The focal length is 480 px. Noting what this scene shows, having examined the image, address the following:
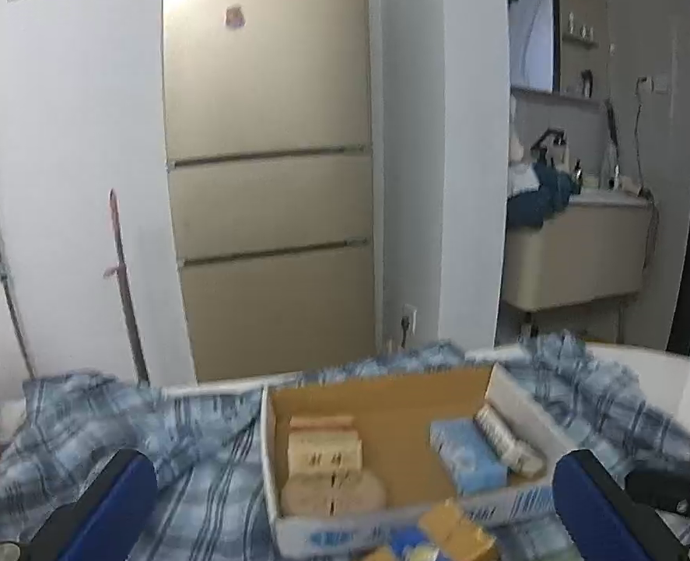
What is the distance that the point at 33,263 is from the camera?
145.6 cm

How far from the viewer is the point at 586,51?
1.90 meters

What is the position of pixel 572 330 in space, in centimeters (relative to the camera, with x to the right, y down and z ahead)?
(119.7, 24.9, 231.5)

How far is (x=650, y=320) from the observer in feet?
6.50

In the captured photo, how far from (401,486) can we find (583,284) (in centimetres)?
159.5

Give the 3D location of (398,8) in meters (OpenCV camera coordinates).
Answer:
(0.183, -0.968, 1.498)

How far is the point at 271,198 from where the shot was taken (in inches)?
46.49

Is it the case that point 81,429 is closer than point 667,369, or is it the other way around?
point 81,429

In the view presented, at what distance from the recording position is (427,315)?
5.313 ft

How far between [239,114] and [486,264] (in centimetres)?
91.1

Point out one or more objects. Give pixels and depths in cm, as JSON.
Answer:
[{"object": "yellow packet", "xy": [419, 560], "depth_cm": 25.1}, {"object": "fridge", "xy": [271, 138], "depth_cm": 113.8}, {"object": "blue plaid shirt", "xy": [201, 537], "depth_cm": 31.2}, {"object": "open cardboard box", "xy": [295, 537], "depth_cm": 28.4}]

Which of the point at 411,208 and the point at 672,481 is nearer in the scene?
the point at 672,481

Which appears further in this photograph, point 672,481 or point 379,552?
point 379,552

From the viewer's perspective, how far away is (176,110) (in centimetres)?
104.6

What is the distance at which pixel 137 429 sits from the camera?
438 mm

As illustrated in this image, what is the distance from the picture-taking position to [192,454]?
1.274 feet

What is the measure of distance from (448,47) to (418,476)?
4.197 feet

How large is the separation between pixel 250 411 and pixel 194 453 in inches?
3.27
